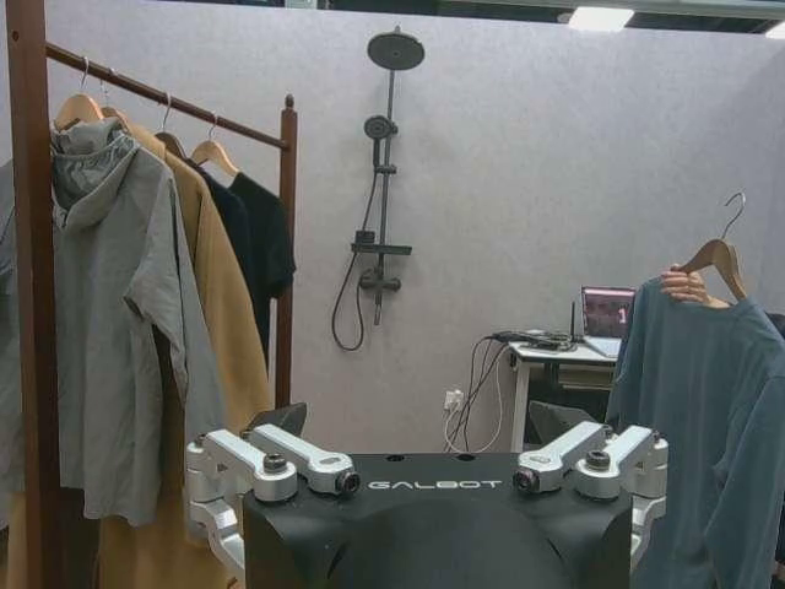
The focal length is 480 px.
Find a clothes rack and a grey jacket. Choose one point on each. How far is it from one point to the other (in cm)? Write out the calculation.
Clothes rack: pixel (28, 48), depth ≈ 76.0 cm
Grey jacket: pixel (124, 273), depth ≈ 81.3 cm
Gap across the image ≈ 37.5 cm
Depth gap = 81.3 − 76.0 = 5.3 cm
Total distance = √(gap across the image² + depth gap²) = √(37.5² + 5.3²) = 37.9 cm
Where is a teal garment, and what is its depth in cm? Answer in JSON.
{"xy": [702, 368], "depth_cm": 90.1}
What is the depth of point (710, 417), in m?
0.873
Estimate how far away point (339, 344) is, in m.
2.360
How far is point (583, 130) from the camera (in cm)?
224.3
